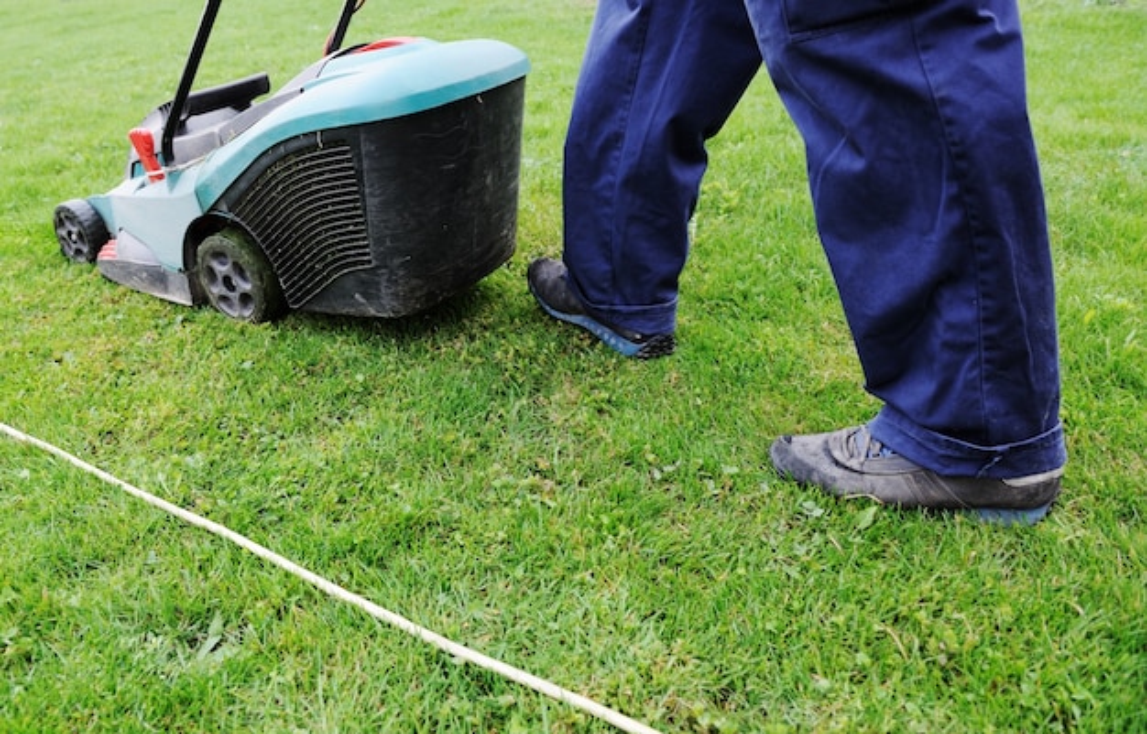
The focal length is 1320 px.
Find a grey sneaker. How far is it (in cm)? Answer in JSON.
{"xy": [906, 478], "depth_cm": 133.6}
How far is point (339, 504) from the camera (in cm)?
138.8
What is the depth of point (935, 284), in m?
1.245
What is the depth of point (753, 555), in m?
1.307
